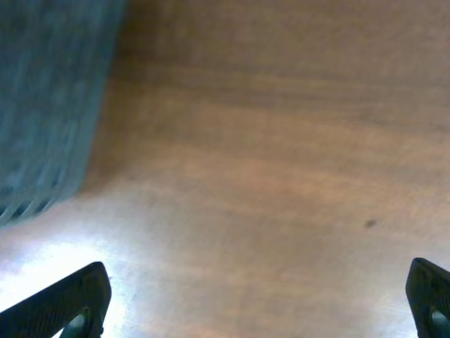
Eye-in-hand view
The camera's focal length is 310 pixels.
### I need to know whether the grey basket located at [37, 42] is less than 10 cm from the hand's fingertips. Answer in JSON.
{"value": false}

